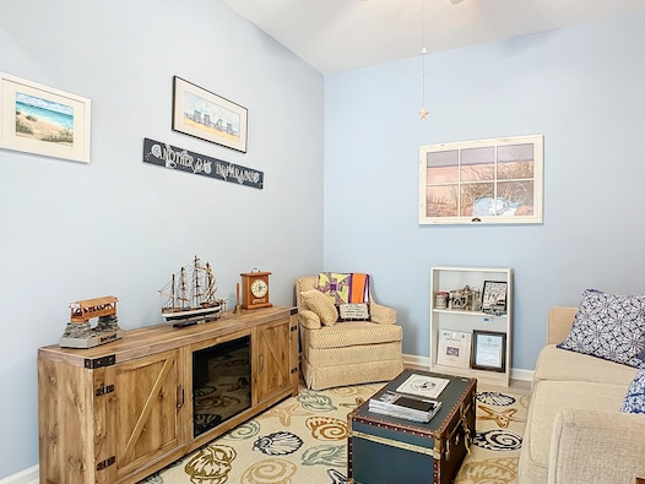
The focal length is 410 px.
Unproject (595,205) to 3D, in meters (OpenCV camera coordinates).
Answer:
(2.14, -0.29, 3.05)

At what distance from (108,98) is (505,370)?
3.34 meters

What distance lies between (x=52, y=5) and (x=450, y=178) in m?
2.93

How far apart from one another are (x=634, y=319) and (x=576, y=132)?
1630mm

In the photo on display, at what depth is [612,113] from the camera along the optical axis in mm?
3007

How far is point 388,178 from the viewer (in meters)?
3.90

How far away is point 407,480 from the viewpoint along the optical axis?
1676mm

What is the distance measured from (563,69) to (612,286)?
1765 millimetres

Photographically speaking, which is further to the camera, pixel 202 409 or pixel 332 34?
pixel 332 34

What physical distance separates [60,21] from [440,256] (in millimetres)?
3056

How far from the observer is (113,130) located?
2338mm

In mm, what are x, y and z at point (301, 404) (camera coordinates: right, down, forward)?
(-145, 1144, 2812)

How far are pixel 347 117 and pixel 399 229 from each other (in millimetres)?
1272

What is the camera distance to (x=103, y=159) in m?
2.29

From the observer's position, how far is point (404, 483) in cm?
168

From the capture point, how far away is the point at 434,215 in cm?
365

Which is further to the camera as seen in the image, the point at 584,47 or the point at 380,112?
the point at 380,112

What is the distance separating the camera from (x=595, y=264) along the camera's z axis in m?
3.04

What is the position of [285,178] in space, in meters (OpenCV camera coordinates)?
(-0.32, -0.57, 3.68)

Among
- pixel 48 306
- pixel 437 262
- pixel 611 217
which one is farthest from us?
pixel 437 262

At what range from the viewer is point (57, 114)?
2.08 metres

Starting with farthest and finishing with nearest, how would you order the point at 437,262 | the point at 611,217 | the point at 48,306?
the point at 437,262
the point at 611,217
the point at 48,306
